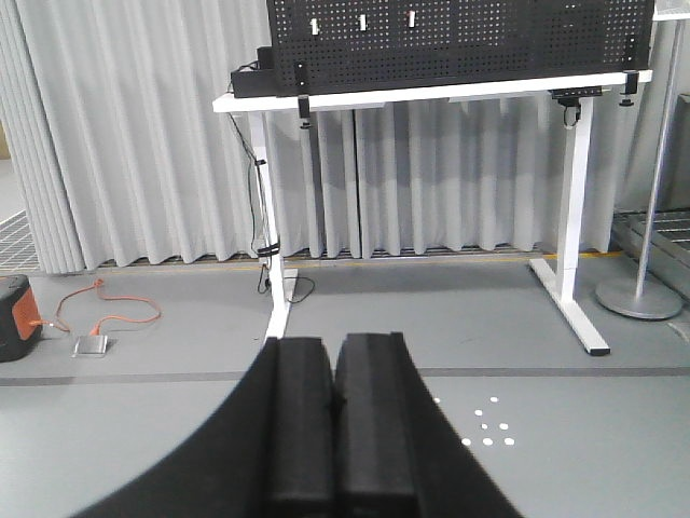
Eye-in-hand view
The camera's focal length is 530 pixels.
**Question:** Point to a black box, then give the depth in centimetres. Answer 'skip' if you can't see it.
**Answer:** (x=16, y=315), 182 centimeters

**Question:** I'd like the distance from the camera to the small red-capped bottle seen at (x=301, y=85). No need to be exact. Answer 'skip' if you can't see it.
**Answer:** skip

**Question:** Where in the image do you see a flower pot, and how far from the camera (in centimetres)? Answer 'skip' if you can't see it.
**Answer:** skip

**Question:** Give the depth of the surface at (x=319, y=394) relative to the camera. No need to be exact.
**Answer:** It's about 10 centimeters away.

